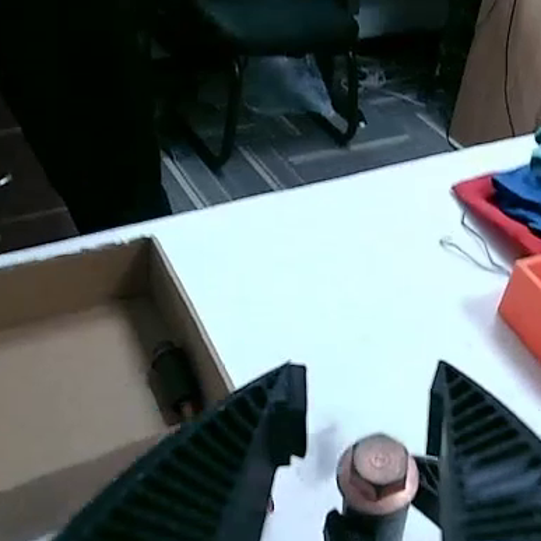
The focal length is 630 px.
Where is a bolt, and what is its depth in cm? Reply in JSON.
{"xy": [379, 466], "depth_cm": 16.2}
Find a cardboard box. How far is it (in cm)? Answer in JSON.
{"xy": [31, 406], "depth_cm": 37.5}
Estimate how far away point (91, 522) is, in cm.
8.5
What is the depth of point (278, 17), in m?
1.629
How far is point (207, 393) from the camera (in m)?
0.372
